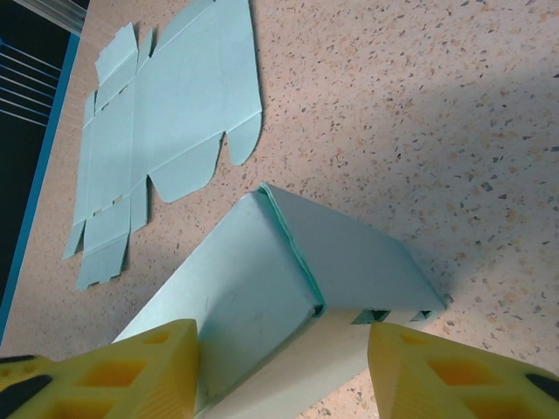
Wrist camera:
remaining fingertip advance to the sheet @ (148, 130) - 11.1 inches
the box @ (279, 279) relative to gripper - 0.1 inches to the left, 0.9 inches up, 0.2 inches back
the sheet @ (148, 130) lateral offset from jaws - 5.4 inches to the left
